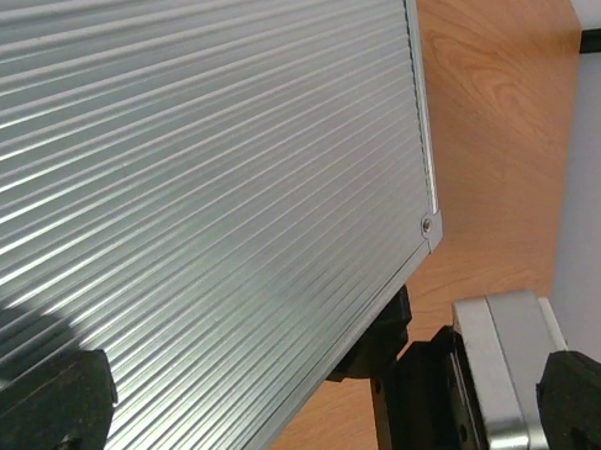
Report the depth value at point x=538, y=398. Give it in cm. around 9.6 cm
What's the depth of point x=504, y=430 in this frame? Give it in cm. around 11.9 cm
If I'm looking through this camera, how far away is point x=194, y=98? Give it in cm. around 11.2 cm
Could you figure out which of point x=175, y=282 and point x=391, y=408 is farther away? point x=391, y=408
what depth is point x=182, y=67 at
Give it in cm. around 10.8 cm
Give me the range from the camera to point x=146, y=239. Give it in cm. around 10.3 cm
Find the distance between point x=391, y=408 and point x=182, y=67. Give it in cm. around 17.9 cm
